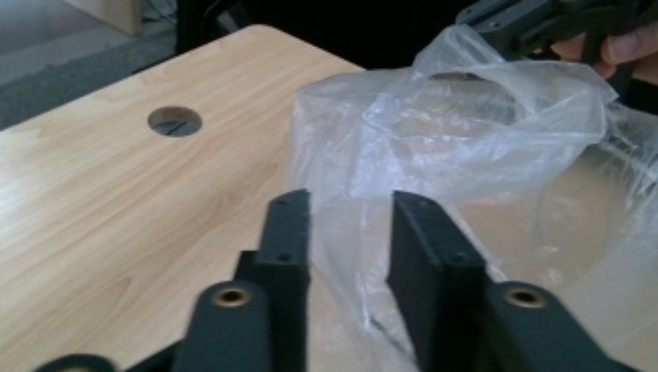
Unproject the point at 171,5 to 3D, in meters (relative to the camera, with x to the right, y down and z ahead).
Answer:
(-0.706, -0.808, 1.958)

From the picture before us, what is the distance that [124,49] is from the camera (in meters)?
1.736

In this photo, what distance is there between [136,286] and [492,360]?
0.256 metres

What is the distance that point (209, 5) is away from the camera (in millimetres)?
1506

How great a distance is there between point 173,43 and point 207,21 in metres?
0.395

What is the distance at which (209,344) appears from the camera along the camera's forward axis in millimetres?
59

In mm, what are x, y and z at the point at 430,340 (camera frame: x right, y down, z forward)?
(18, 27, 77)

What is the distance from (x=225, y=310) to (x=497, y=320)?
41mm

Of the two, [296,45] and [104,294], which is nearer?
[104,294]

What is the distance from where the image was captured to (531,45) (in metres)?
0.204

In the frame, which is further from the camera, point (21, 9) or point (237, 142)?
point (21, 9)

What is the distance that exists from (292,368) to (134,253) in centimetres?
24.8

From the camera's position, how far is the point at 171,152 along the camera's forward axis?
14.76 inches

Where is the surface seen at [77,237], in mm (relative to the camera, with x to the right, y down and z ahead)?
(-172, 35, 292)

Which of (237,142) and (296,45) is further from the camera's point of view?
(296,45)

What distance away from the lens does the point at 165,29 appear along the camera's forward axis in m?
1.935

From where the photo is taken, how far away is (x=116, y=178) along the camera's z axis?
0.339m

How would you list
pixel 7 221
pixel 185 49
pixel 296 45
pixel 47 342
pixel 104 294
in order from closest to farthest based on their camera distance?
pixel 47 342
pixel 104 294
pixel 7 221
pixel 296 45
pixel 185 49

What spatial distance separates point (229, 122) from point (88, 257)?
0.191m

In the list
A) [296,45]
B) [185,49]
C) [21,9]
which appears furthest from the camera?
[21,9]

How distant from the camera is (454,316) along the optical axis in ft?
0.251

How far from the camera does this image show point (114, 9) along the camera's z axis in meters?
1.809
